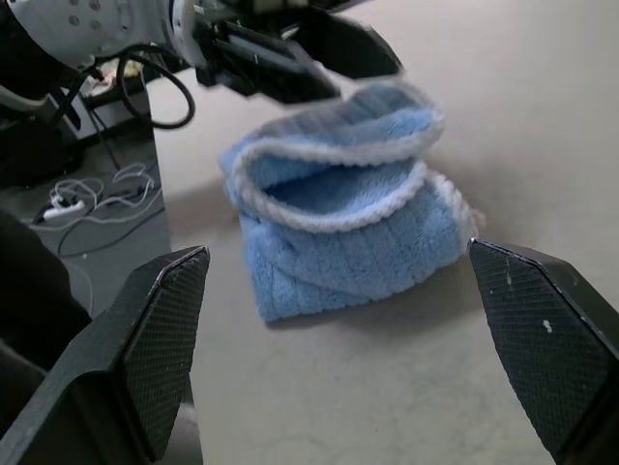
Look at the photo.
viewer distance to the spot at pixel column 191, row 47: 0.219 metres
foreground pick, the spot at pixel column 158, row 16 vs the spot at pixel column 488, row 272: the spot at pixel column 488, row 272
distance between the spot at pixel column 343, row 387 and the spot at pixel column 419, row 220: 0.087 metres
